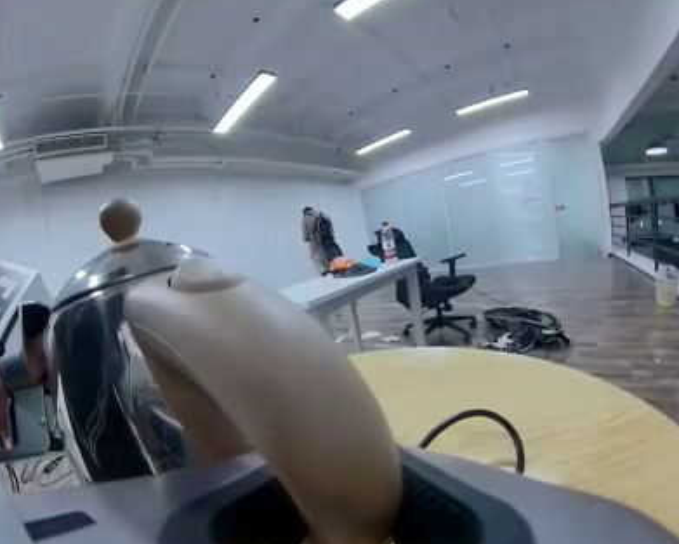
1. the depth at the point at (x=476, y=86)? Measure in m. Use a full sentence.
The depth of the point at (x=476, y=86) is 4.30 m.
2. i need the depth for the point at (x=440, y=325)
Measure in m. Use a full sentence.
From the viewpoint of this photo, the point at (x=440, y=325) is 2.11 m away.
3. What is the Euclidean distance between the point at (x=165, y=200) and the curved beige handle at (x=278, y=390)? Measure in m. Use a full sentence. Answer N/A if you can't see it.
The curved beige handle at (x=278, y=390) lies at a distance from the point at (x=165, y=200) of about 4.79 m.
